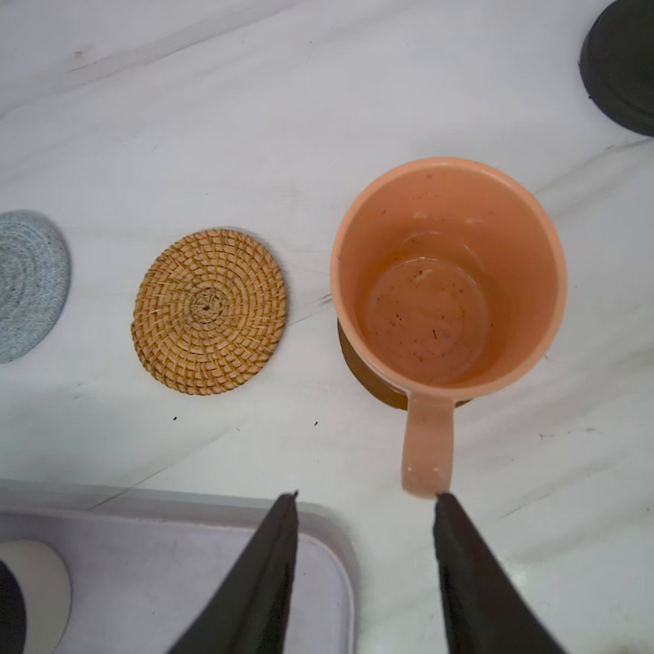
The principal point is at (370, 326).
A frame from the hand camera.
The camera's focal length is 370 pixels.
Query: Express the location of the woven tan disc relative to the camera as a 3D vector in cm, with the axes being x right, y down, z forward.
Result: -10.4, -1.1, 25.0
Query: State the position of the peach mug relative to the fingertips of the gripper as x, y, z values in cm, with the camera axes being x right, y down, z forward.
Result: 6.3, -7.2, 12.5
